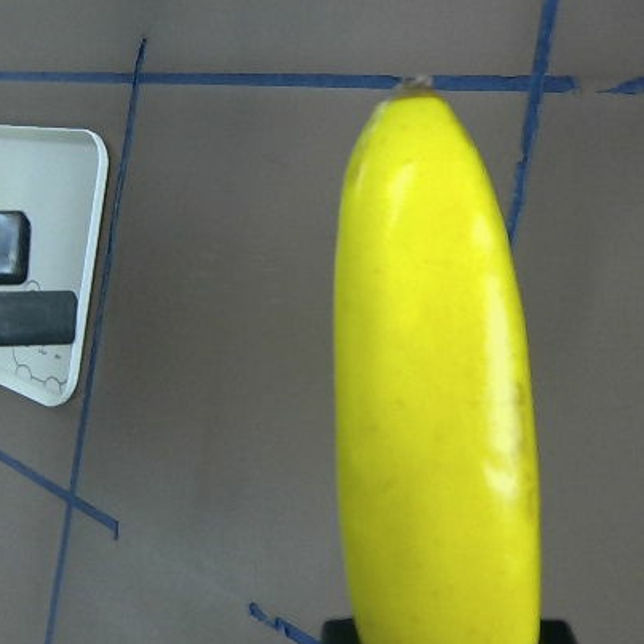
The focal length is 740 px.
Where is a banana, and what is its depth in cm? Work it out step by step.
Position in the image: (438, 497)
Edges: (335, 373), (527, 366)
Size in pixels = sqrt((527 - 335)^2 + (373 - 366)^2) = 192 px
Real size ≈ 3.3 cm
Distance from the camera = focal length * real size / size in pixels = 740 * 3.3 / 192 = 12.7 cm
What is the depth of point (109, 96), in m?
0.71
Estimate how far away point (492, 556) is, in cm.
11.7
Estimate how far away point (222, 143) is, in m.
0.61
